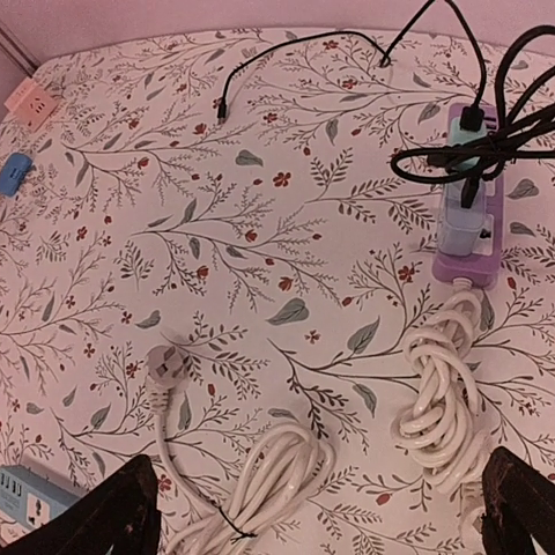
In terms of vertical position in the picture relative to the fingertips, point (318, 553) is further down.
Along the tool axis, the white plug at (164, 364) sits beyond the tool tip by 16.6 centimetres.
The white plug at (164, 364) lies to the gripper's left.
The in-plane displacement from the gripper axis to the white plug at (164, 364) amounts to 11.5 centimetres to the left and 9.3 centimetres down.
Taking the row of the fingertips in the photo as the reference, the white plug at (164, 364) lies above it.
